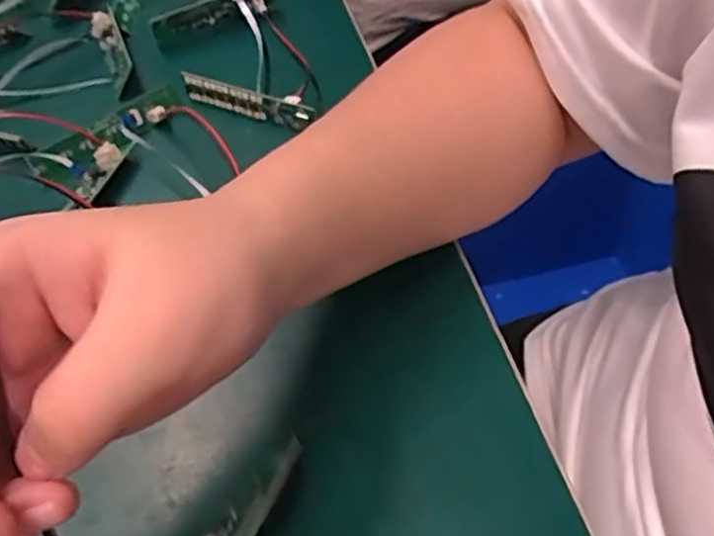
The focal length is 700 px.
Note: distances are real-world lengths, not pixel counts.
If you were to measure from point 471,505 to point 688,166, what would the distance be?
13.1 centimetres

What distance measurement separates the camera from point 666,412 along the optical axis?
296 millimetres

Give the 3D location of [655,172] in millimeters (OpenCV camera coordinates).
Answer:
(134, -43, 314)

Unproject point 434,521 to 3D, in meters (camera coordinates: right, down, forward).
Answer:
(0.026, 0.084, 0.237)

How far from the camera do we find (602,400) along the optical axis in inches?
14.25

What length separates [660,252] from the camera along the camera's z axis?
1.669 feet

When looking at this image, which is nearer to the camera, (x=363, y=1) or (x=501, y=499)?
(x=501, y=499)

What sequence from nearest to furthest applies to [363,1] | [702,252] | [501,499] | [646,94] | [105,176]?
[702,252] → [501,499] → [646,94] → [105,176] → [363,1]

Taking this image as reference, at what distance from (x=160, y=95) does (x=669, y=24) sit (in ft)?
0.859

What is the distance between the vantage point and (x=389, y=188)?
253 millimetres

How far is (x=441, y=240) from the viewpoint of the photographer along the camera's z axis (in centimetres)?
29.7

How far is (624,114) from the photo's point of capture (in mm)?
292

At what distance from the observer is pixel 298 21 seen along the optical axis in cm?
47.9

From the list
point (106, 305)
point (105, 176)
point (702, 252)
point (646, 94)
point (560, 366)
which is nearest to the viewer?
point (106, 305)

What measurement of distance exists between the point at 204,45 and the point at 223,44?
1.3cm

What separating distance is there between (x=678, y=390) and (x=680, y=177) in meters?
0.104

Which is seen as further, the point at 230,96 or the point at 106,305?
the point at 230,96

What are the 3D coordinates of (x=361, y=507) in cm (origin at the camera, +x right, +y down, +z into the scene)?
(0.2, 8.0, 23.8)

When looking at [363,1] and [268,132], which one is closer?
[268,132]

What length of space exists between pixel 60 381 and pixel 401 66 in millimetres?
210

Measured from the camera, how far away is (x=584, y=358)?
39.4 cm

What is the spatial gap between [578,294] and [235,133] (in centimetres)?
27.9

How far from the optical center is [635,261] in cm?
51.0
